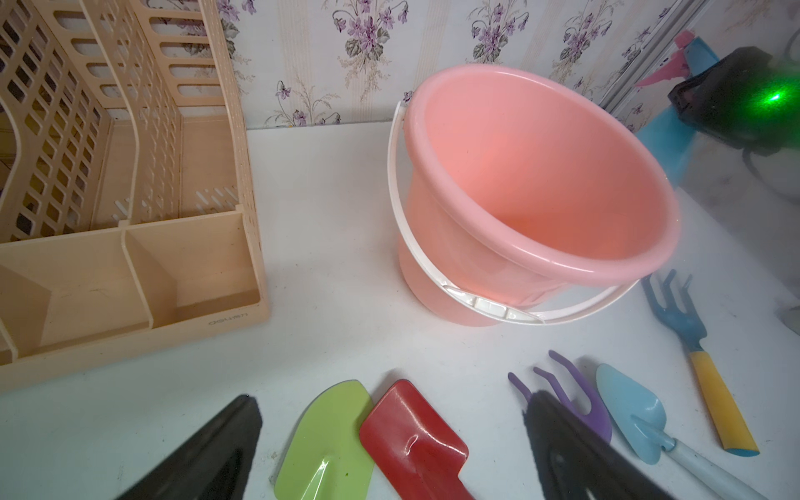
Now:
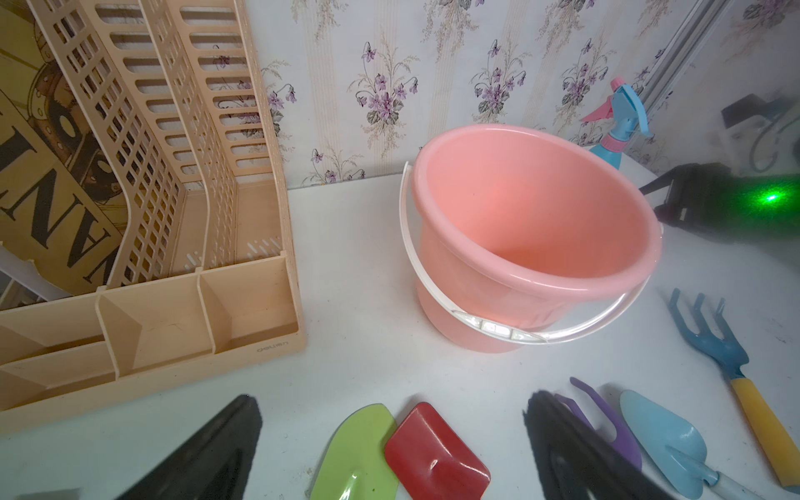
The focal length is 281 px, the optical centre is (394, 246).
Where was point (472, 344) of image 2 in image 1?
[456, 317]
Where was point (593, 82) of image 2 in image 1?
[594, 37]
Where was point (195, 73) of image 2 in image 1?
out of view
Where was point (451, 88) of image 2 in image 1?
[446, 22]
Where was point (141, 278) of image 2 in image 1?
[47, 230]
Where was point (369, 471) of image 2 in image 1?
[343, 455]
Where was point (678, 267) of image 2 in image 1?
hidden
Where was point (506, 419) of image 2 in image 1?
[486, 394]
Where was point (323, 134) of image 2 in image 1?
[290, 63]
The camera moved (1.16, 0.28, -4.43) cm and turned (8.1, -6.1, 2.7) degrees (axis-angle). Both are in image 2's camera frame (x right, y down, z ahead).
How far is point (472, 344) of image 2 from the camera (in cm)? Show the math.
Same point in image 1: (456, 317)
Lens distortion: small
Corrected for the turn = (456, 317) rotated by (-8.1, 6.1, -2.7) degrees = (497, 360)
Parallax in x = 497 − 472 = 25 px
Pixels from centre = 497 − 394 = 103 px
Depth = (focal length × move right − pixels from centre × move ahead) ÷ parallax = (281 × 1.16 − 103 × (-4.43)) ÷ 25 = (325.96 − (-456.29)) ÷ 25 = 782.25 ÷ 25 = 31.3 cm
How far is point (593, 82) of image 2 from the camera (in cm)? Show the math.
Same point in image 1: (594, 37)
Lens distortion: small, but non-square pixels can throw off triangulation
Depth ≈ 62.6 cm
